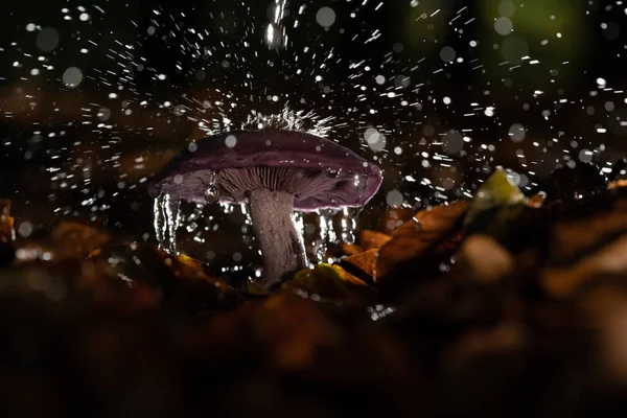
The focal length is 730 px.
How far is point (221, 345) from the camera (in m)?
0.204
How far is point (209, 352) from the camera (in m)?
0.203
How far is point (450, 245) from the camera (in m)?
0.268
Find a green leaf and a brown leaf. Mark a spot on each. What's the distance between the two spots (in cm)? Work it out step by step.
Green leaf: at (494, 206), depth ≈ 25.6 cm
Brown leaf: at (421, 236), depth ≈ 27.0 cm
Difference across the image ≈ 2.6 cm
Depth difference = 27.0 - 25.6 = 1.4 cm
Total distance = sqrt(difference across the image^2 + depth difference^2) = sqrt(2.6^2 + 1.4^2) = 3.0 cm
